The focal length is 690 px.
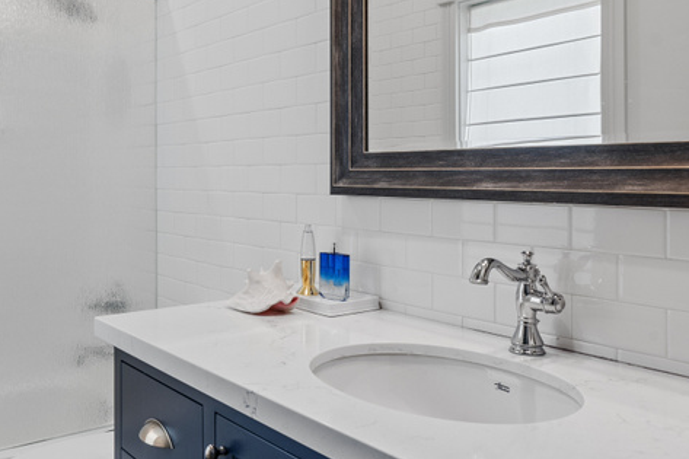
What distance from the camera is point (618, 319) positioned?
1.21 metres

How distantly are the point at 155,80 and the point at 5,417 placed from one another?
4.16 feet

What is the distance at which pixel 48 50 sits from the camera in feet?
7.16

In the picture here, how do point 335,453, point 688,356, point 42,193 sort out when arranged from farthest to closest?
1. point 42,193
2. point 688,356
3. point 335,453

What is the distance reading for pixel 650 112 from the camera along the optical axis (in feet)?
3.79

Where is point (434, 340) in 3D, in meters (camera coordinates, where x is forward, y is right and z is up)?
(1.37, 0.17, -0.21)

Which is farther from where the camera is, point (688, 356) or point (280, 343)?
point (280, 343)

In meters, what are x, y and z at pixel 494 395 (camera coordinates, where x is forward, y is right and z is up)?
(1.25, 0.25, -0.28)

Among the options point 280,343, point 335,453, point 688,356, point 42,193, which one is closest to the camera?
point 335,453

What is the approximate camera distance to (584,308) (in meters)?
1.26

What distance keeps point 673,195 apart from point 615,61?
0.25 m

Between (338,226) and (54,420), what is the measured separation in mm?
1276

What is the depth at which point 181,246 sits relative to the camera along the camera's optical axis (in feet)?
7.86

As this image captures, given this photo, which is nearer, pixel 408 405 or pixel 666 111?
pixel 666 111

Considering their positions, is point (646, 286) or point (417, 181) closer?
point (646, 286)

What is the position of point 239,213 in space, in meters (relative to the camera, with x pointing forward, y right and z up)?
(2.11, -0.33, 0.05)

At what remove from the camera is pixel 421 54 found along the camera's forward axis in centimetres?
152

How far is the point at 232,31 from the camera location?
210cm

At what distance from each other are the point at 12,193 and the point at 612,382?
1.84 meters

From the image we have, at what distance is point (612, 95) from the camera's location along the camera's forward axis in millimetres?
1206

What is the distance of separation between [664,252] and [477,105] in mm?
463

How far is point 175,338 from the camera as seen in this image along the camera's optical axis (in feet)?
4.39

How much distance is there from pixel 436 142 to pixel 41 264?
1442 millimetres
